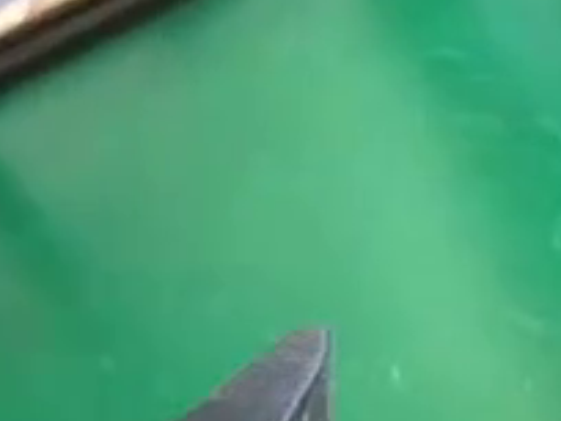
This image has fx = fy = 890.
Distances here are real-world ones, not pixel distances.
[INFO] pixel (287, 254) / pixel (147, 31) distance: 316mm
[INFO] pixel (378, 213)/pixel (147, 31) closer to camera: pixel (378, 213)
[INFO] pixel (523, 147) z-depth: 348mm
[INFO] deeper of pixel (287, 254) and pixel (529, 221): pixel (287, 254)
